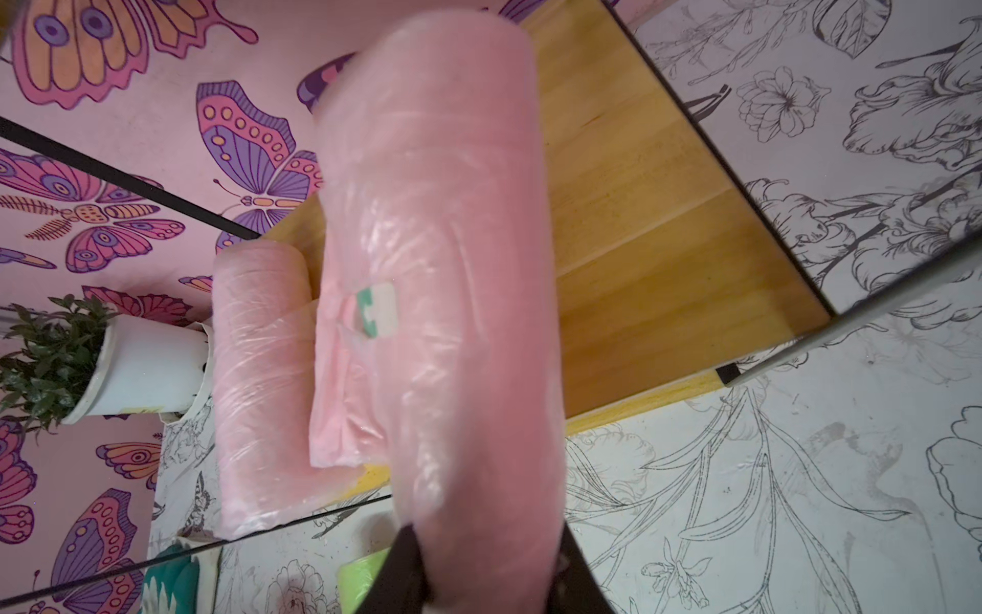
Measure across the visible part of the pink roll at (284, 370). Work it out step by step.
True span ≈ 13.7 cm
Endpoints: (279, 243), (290, 520)
Span in pixels = √((290 - 279)² + (520 - 243)²) = 277 px
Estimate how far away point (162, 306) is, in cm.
63.7
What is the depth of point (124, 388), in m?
0.49
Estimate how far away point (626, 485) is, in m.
0.27
